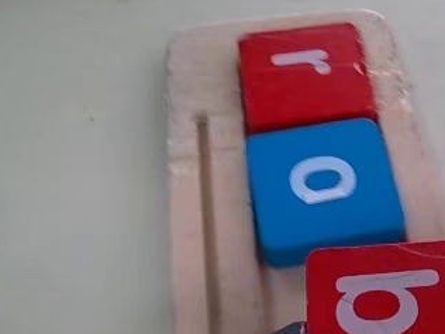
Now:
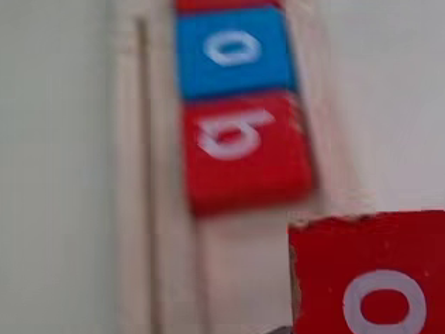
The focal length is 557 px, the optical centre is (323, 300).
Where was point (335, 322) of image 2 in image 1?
moved
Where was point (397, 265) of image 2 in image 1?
moved
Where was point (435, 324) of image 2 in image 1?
moved
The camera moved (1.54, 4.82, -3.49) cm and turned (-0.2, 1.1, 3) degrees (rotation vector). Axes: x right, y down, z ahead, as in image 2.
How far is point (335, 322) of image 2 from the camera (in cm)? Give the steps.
In image 1: it moved, so can't triangulate
Depth ≈ 9.7 cm
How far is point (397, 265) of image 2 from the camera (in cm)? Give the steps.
In image 1: it moved, so can't triangulate
Depth ≈ 9.9 cm
